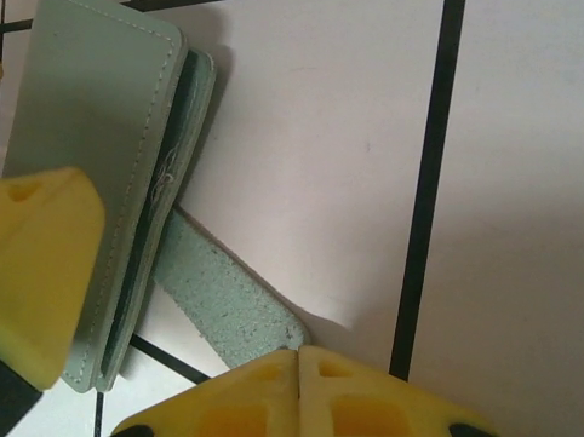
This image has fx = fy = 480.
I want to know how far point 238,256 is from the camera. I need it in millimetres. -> ~117 millimetres
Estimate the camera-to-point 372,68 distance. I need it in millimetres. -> ~93 millimetres
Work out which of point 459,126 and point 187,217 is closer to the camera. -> point 459,126
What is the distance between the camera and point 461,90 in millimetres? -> ~83 millimetres
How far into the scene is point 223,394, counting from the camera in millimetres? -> ~73 millimetres
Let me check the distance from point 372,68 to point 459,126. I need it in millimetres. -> ~22 millimetres
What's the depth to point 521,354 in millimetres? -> ~78 millimetres
